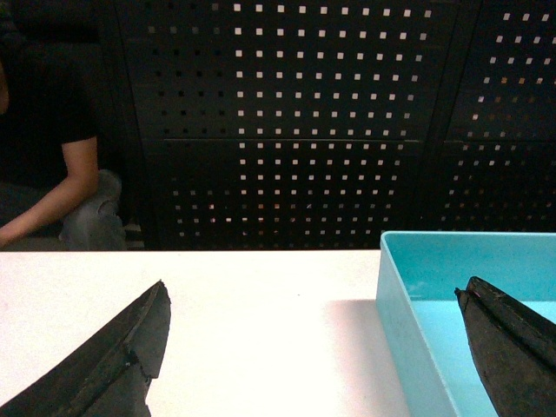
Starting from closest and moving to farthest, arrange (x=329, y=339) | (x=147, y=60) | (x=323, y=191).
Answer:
(x=329, y=339) → (x=147, y=60) → (x=323, y=191)

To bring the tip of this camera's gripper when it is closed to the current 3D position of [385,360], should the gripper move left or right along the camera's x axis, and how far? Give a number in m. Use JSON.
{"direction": "right", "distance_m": 0.095}

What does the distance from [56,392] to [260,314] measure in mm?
369

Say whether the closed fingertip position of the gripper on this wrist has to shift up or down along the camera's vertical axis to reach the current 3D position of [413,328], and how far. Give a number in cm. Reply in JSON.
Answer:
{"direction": "down", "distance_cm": 6.9}

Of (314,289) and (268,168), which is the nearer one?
(314,289)

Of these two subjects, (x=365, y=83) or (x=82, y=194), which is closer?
(x=365, y=83)

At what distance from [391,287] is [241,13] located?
1.676 ft

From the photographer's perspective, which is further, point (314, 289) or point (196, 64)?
point (196, 64)

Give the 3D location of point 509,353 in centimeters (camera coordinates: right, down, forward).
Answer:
(5.2, 3.2, 8.2)

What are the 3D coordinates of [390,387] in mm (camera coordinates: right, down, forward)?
(102, 167, 344)

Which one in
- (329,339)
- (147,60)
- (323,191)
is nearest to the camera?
(329,339)

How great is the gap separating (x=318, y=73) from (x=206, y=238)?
1.437ft

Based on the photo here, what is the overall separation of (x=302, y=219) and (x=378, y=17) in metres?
0.43

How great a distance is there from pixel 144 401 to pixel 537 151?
0.94 metres

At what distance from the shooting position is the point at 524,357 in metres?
0.08

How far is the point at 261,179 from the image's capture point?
76.2 centimetres

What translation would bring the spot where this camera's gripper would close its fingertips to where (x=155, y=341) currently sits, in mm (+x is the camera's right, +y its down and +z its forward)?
(-42, 9, -11)

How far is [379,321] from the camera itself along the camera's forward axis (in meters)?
0.41

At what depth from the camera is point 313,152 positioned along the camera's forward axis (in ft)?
2.43

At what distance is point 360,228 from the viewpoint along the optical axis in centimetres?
84.6

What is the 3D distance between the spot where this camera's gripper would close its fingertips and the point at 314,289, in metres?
0.37

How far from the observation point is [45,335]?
0.39 metres

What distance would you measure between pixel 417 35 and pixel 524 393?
0.69m

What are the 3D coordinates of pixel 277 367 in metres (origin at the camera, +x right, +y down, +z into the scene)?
(-0.009, 0.155, 0.364)

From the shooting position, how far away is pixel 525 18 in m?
0.64

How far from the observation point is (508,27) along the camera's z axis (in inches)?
25.29

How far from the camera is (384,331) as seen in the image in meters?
0.40
